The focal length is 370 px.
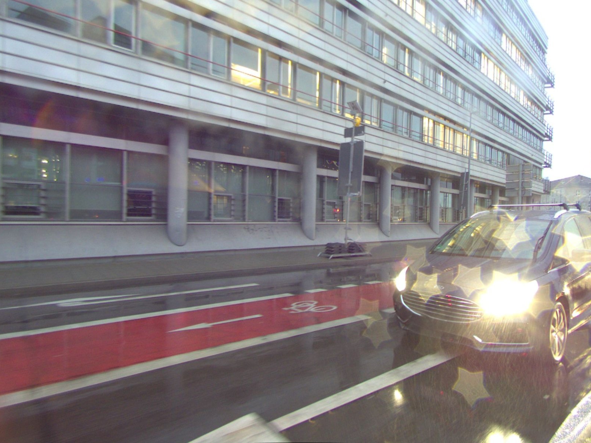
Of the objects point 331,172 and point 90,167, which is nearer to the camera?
point 90,167

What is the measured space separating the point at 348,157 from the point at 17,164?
10.5m

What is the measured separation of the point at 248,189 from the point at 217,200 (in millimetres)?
1341

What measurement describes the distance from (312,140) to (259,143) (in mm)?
2186

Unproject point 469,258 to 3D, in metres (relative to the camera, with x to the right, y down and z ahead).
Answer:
(2.14, 0.45, 4.48)

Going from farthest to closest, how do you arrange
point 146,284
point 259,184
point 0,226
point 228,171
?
1. point 259,184
2. point 228,171
3. point 0,226
4. point 146,284

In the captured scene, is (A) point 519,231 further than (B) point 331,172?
No

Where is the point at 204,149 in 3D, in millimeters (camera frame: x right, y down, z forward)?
(-3239, -2469, 13141)

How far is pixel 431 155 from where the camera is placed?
22009 mm

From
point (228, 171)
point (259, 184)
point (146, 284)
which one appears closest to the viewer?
point (146, 284)

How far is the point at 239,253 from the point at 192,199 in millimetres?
2491

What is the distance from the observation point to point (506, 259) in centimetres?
431

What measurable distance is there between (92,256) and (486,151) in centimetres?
2858

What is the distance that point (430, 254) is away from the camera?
504cm

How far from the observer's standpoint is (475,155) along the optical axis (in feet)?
90.2

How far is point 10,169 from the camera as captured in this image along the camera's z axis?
995 centimetres

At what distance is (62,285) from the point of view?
770 cm

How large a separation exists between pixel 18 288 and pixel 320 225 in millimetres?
11802

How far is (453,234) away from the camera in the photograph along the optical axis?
5.55m

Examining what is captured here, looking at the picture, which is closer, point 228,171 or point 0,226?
point 0,226

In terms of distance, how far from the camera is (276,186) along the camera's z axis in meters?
15.5

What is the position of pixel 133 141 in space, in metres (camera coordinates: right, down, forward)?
(-5.06, -2.43, 11.53)

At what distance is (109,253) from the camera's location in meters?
10.5
